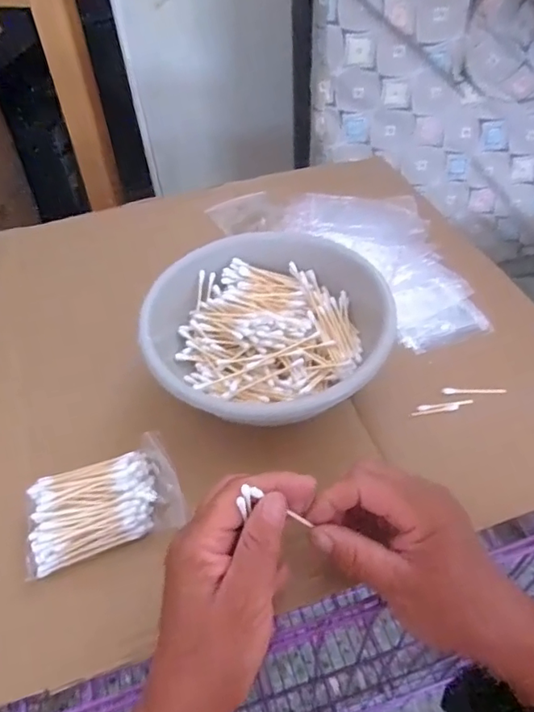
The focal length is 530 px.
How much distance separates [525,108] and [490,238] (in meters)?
0.21

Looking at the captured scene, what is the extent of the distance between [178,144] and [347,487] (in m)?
0.97

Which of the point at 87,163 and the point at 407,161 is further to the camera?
the point at 87,163

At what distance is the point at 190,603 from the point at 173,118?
39.65 inches

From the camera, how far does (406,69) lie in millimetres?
698

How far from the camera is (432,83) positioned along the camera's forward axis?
0.71 metres

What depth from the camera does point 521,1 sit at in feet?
2.09

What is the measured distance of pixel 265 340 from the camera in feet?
1.40

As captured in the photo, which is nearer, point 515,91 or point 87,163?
point 515,91

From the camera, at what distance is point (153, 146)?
1123 mm

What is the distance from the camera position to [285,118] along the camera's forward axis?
103.5cm

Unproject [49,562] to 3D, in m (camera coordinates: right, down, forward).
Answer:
(-0.140, 0.133, 0.341)

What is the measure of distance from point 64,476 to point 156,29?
2.961ft

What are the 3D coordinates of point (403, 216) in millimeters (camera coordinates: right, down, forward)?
(150, -153, 582)

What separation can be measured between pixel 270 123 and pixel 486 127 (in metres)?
0.43

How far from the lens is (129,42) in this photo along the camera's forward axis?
0.99m

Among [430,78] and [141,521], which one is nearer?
[141,521]

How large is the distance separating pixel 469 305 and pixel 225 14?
74.0 cm

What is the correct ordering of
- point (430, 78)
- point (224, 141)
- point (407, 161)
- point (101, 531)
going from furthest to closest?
1. point (224, 141)
2. point (407, 161)
3. point (430, 78)
4. point (101, 531)

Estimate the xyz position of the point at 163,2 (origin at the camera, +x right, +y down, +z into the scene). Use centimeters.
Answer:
(-18.1, -61.7, 92.6)

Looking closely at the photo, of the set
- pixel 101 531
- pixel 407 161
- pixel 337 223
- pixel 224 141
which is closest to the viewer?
pixel 101 531

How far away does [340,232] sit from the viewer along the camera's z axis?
0.55 meters

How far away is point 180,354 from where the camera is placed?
435mm
